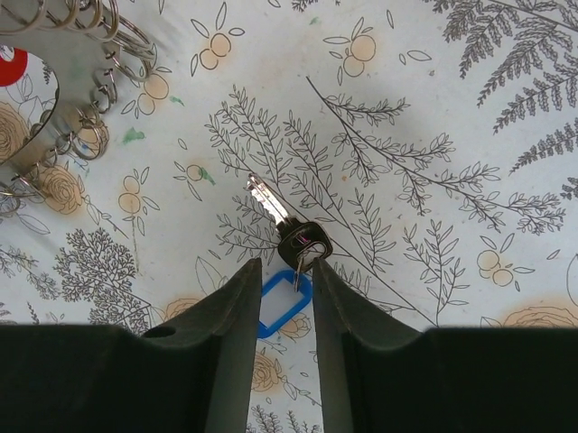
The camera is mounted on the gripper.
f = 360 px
The distance from the camera to the loose key at (x=287, y=227) is 16.9 cm.
As far as I can tell, point (x=185, y=142) is 16.9 cm from the camera.
The depth at point (x=535, y=117) is 13.6 cm.
The depth of point (x=34, y=88) is 17.7 cm.
